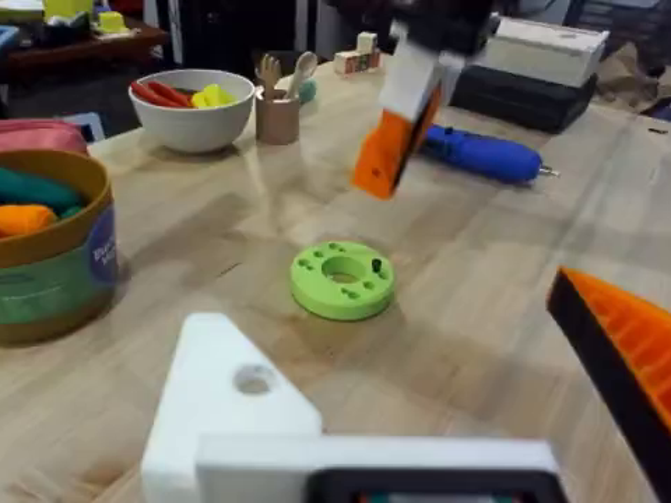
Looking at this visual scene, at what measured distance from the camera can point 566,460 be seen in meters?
0.33

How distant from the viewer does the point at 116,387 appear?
0.34m

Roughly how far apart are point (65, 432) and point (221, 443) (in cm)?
26.9

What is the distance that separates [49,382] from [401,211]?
0.37 meters

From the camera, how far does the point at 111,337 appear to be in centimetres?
38.0

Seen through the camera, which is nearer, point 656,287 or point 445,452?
point 445,452

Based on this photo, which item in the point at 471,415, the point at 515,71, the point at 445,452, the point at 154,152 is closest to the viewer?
the point at 445,452

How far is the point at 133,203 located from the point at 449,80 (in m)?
0.34

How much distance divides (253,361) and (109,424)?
0.772 feet

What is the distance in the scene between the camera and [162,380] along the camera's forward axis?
35.1cm

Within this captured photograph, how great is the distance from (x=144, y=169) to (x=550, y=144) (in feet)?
1.81

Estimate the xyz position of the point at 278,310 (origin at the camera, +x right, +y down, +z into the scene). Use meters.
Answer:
(-0.047, 0.049, 0.417)

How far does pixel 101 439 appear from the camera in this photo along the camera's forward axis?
1.022 ft

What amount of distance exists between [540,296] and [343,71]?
2.116 feet

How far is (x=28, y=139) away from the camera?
480 millimetres

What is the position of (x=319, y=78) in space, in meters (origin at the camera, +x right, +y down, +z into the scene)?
(-0.030, -0.313, 0.925)

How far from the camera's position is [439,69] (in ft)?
1.24

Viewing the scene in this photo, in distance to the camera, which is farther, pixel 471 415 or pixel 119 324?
pixel 119 324

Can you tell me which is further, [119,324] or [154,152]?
[154,152]

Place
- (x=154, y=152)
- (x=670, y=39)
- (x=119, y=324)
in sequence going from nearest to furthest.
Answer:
(x=119, y=324) → (x=154, y=152) → (x=670, y=39)

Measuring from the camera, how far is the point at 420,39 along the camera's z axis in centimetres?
35.8

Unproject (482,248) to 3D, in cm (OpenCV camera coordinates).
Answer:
(14.6, -0.3, 51.2)

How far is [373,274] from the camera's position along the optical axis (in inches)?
16.96
